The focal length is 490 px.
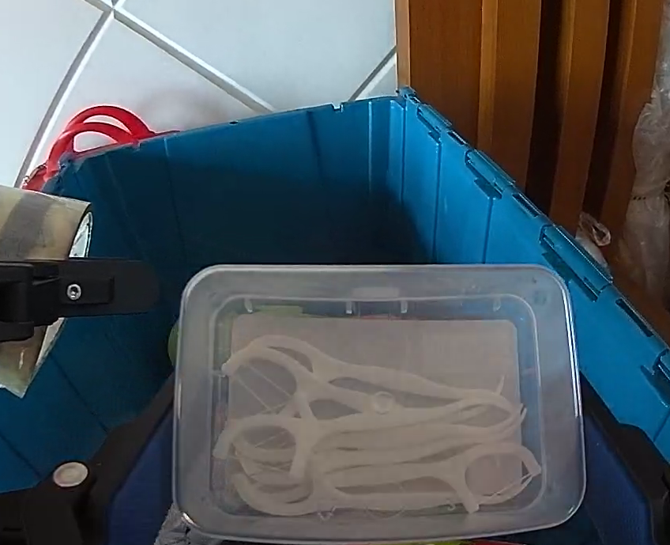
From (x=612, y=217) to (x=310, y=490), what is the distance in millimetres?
1028

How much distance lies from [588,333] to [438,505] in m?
0.209

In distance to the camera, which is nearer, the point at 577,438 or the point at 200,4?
the point at 577,438

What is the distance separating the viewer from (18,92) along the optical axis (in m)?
0.636

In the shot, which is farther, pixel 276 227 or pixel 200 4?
pixel 200 4

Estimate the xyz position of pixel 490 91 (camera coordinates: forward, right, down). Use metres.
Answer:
(0.688, 0.238, -0.279)

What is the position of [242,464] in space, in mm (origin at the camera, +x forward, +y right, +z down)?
(91, -19, 38)

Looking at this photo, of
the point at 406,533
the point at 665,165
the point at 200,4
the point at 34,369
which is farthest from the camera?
the point at 665,165

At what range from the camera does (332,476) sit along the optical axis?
89 millimetres

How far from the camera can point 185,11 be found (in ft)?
2.105

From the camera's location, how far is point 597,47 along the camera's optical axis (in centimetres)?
65.9

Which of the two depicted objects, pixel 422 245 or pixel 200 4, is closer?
pixel 422 245

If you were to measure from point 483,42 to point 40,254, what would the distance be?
693mm

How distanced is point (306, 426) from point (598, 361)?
21.6cm

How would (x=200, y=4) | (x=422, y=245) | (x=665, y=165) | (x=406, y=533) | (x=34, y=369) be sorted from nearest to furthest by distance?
(x=406, y=533)
(x=34, y=369)
(x=422, y=245)
(x=200, y=4)
(x=665, y=165)

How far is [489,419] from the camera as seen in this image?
0.090 meters

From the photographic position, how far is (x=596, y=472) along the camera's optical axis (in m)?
0.081

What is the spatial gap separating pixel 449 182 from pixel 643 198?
2.471ft

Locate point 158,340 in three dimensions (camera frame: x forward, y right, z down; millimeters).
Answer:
(608, -233, 91)

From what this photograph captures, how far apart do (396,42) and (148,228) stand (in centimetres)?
45.8

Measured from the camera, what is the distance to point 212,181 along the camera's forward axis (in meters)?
0.539

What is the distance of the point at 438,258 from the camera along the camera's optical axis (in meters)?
0.470

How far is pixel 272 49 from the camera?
2.338 feet
